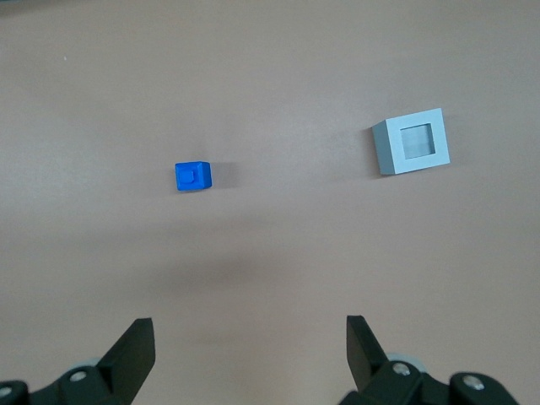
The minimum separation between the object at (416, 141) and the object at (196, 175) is 29.6 cm.
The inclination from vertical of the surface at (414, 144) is 88°.
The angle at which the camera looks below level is 86°.
